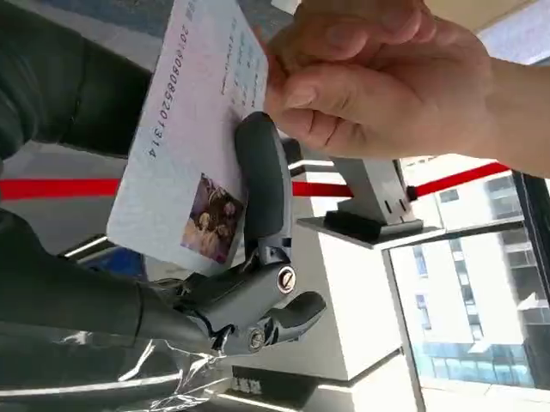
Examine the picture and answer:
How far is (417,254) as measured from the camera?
11.541ft

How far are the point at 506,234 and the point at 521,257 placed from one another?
0.645 ft

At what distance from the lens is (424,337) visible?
3494 millimetres

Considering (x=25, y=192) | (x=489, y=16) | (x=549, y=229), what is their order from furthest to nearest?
(x=549, y=229) → (x=25, y=192) → (x=489, y=16)

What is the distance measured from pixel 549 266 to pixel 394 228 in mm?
2174

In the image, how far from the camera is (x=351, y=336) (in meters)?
3.064

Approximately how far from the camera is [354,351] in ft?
9.976

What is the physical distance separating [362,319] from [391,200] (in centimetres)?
221.1

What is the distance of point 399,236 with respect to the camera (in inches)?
46.76

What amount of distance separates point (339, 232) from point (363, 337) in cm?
226.4

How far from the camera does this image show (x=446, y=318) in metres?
3.357

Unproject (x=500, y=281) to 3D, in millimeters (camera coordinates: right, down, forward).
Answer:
(1825, 618, 3067)

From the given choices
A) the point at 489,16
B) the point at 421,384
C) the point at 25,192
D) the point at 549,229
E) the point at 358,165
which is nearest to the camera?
the point at 489,16

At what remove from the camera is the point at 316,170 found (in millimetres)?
3254

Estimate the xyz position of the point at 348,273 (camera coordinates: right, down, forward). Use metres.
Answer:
(0.638, 0.591, 3.278)

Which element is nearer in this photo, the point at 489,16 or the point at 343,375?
the point at 489,16

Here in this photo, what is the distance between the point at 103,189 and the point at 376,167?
912mm

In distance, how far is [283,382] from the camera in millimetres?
3354

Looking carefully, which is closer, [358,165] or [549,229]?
[358,165]

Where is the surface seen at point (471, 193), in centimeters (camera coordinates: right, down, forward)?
(166.7, -10.5, 322.3)

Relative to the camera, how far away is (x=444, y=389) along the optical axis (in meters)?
3.375

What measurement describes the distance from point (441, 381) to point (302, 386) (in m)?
1.284
